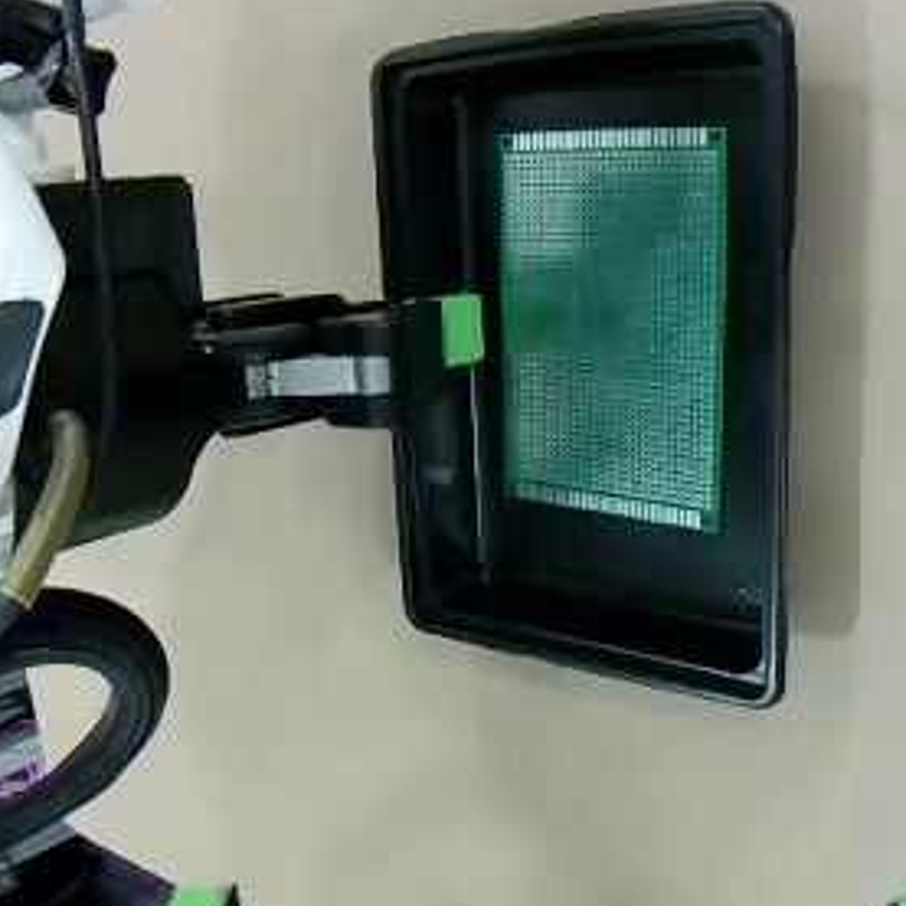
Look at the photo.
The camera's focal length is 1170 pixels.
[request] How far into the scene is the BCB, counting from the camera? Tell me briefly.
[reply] 13.7in, roughly.
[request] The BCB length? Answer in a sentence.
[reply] I'd put the BCB at 4.7in.
